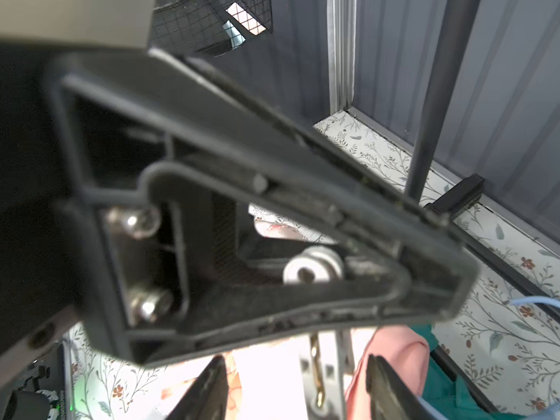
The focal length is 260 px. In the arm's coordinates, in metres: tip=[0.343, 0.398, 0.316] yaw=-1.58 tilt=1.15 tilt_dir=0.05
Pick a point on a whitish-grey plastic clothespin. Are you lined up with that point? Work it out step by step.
Whitish-grey plastic clothespin: at (324, 389)
Spot straight below the gripper: (302, 371)
Error right in the image: about 0.009 m
Error up in the image: about -0.008 m
Image right, in the arm's axes = (cos(yaw), sin(yaw)) = (cos(-1.58), sin(-1.58)) = (-0.009, -1.000)
Image up, in the arm's axes = (-sin(yaw), cos(yaw)) = (1.000, -0.009)
Move = error right * image right + error up * image up = 0.009 * (-0.009, -1.000) + (-0.008) * (1.000, -0.009) = (-0.008, -0.009) m
Goal = tip + move = (0.343, 0.398) + (-0.008, -0.009) = (0.335, 0.389) m
Distance to move = sqrt((-0.008)^2 + (-0.009)^2) = 0.012 m
Lined up (within 0.02 m)? 0.012 < 0.02, so yes
